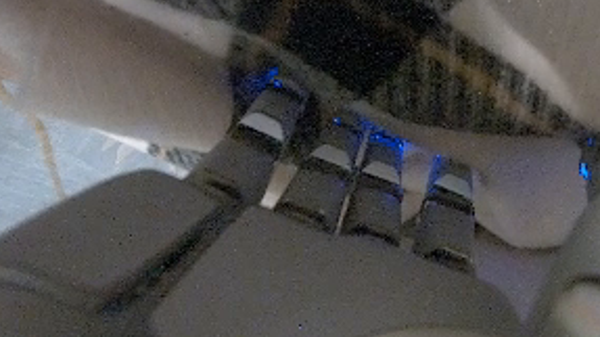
Of the surface at 517,97 and the surface at 57,277, which has the smaller depth?
A: the surface at 57,277 B: the surface at 517,97
-> A
I'm trying to tell which is farther from the camera, the surface at 578,84 or the surface at 429,128.
A: the surface at 429,128 B: the surface at 578,84
-> A
Estimate the depth separation of the surface at 285,53 relative to the surface at 544,82.
A: 1.4 cm B: 8.0 cm C: 2.5 cm D: 4.5 cm
-> C
